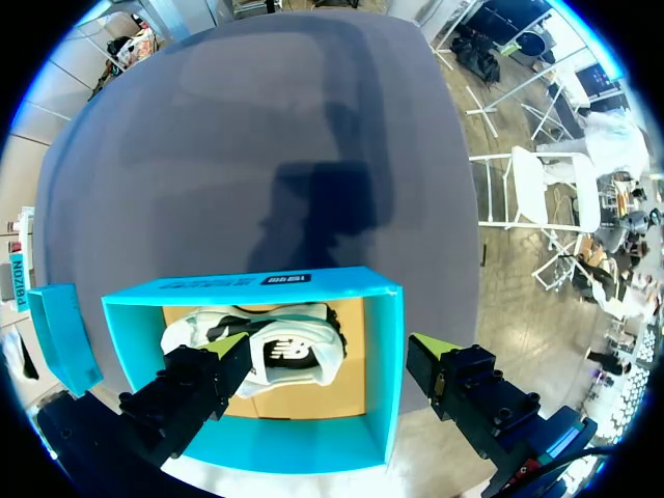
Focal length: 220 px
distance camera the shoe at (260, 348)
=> 22.7 cm.
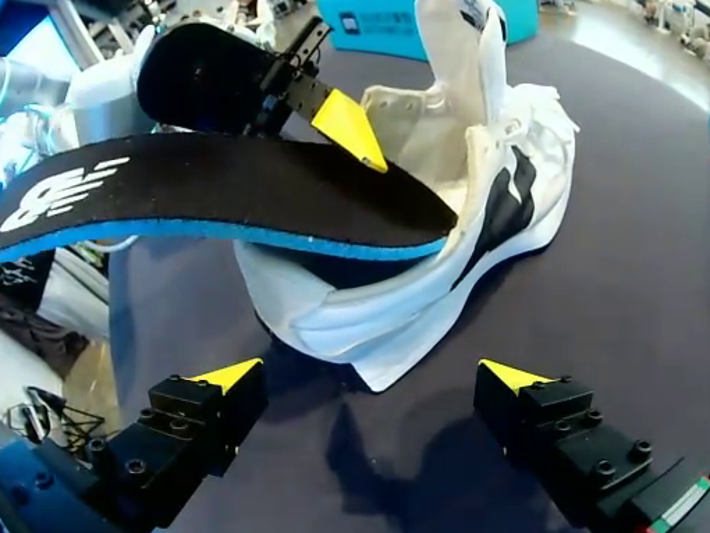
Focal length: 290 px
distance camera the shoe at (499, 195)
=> 13.4 cm.
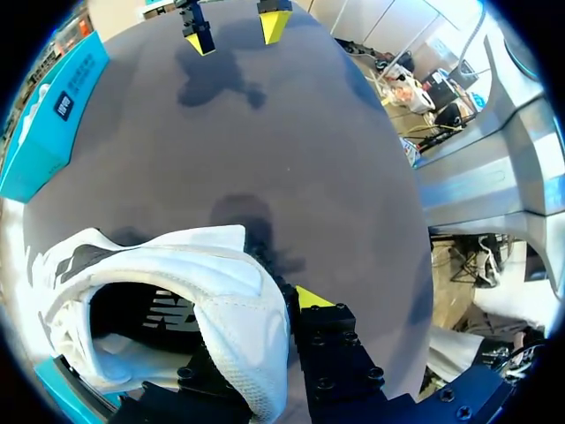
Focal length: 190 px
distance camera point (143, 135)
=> 20.2 cm.
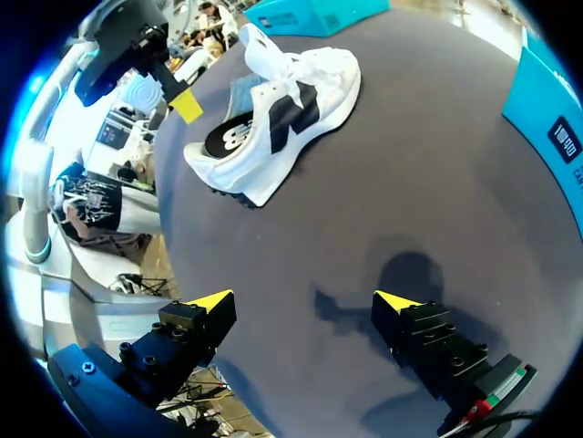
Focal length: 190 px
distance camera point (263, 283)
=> 24.4 cm.
